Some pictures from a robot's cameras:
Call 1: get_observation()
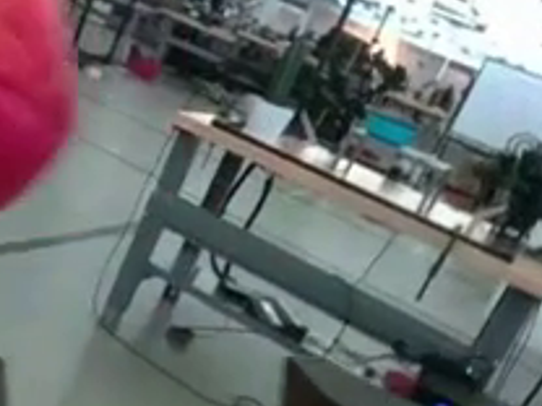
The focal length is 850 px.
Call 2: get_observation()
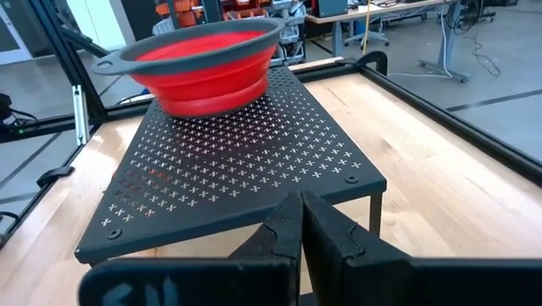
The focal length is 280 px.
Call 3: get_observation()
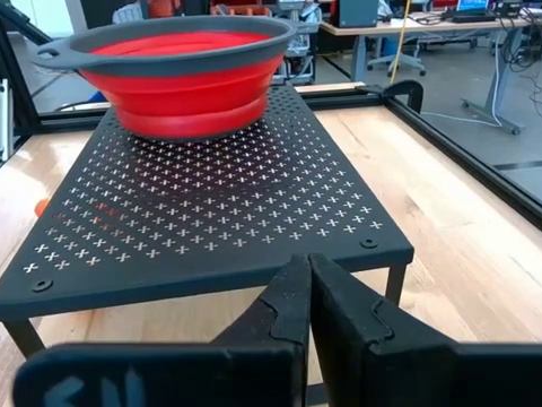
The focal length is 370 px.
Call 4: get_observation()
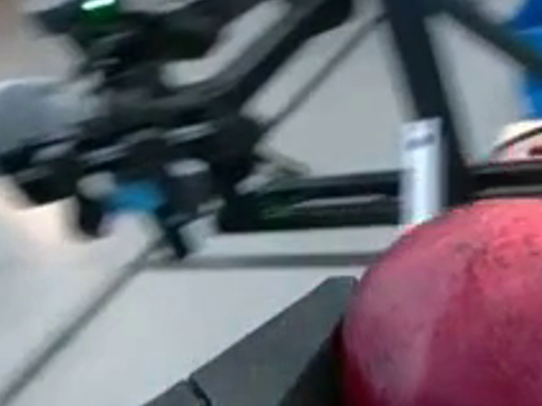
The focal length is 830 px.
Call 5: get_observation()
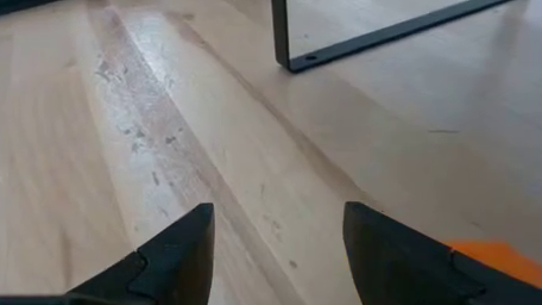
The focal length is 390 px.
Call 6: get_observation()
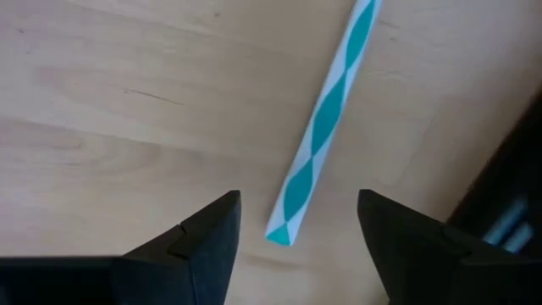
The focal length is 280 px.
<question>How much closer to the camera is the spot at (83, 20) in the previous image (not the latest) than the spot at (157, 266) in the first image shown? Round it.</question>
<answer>2.9 metres</answer>
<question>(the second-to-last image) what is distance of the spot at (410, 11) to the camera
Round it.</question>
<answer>0.3 metres</answer>
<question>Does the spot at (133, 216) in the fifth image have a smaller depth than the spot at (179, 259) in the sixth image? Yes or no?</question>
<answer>no</answer>
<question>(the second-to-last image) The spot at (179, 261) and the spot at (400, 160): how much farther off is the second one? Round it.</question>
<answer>0.1 metres</answer>
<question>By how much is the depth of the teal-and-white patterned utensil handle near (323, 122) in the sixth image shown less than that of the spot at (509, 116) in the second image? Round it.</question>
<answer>1.9 metres</answer>
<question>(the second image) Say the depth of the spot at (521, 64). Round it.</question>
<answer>2.7 metres</answer>
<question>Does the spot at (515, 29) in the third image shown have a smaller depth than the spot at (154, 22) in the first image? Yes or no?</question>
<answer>yes</answer>
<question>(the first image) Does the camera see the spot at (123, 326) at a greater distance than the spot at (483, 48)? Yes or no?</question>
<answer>no</answer>
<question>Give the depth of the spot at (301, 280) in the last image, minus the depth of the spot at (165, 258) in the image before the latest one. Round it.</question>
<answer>0.1 metres</answer>
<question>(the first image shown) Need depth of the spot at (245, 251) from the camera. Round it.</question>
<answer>3.0 metres</answer>
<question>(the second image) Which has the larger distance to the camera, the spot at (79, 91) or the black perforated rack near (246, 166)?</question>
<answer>the spot at (79, 91)</answer>
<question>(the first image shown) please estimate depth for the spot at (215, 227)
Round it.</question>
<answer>3.1 metres</answer>
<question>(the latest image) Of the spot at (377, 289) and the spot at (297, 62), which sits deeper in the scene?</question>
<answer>the spot at (377, 289)</answer>
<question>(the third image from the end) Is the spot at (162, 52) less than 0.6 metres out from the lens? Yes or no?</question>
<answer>no</answer>
